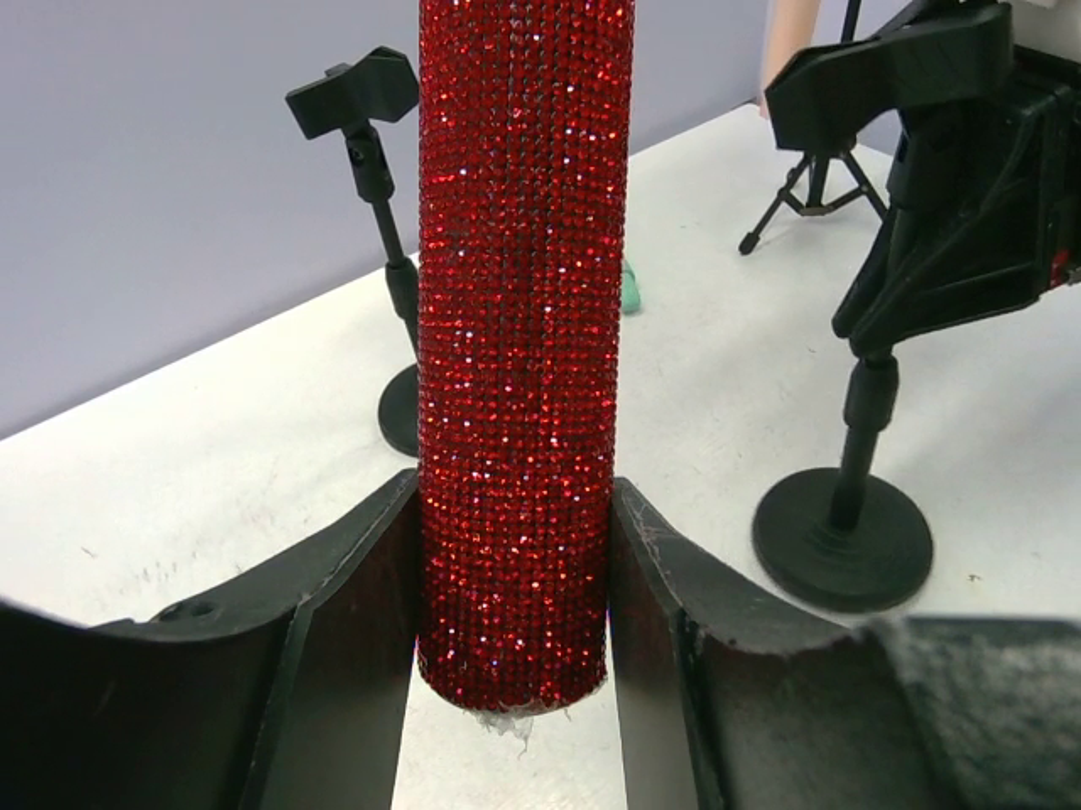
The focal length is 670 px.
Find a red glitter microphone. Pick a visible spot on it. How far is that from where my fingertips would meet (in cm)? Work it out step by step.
Where the fingertips would meet: pixel (514, 489), depth ≈ 14.9 cm
Red glitter microphone: pixel (524, 80), depth ≈ 10.3 cm
Ahead = object depth - fingertip depth = 10.3 - 14.9 = -4.6 cm
Right of the fingertips ≈ 0.3 cm
Down from the fingertips ≈ -6.9 cm
Straight-line distance = √(ahead² + right² + down²) = √((-4.6)² + 0.3² + (-6.9)²) = 8.3 cm
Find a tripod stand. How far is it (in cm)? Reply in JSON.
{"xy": [865, 186], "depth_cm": 64.3}
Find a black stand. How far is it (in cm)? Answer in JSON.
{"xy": [377, 88], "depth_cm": 35.9}
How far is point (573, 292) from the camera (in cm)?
11.1
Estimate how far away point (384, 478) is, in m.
0.53
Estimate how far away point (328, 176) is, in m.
0.65
